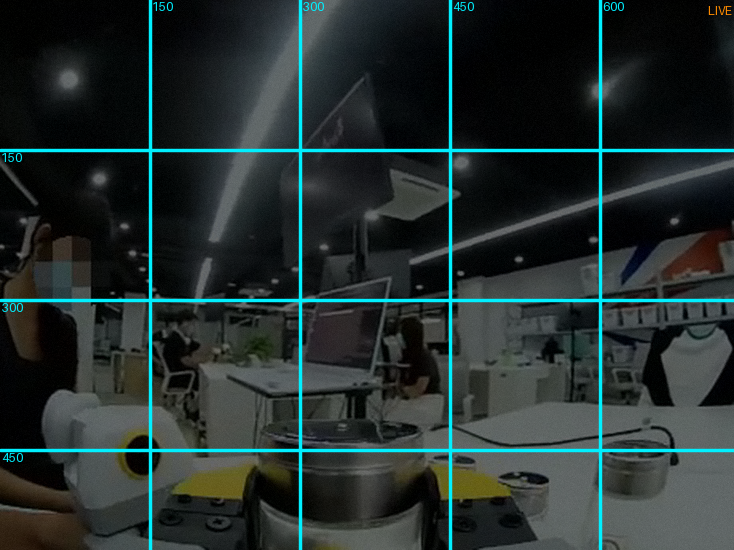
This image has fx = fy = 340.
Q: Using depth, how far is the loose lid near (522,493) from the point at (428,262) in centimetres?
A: 548 cm
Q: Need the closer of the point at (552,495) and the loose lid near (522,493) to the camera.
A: The loose lid near (522,493)
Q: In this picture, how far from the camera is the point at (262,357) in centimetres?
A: 293 cm
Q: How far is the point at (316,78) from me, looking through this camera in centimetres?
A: 226 cm
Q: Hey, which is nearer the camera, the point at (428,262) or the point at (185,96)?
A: The point at (185,96)
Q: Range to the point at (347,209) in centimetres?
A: 79 cm
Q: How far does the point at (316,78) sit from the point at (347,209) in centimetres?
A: 203 cm
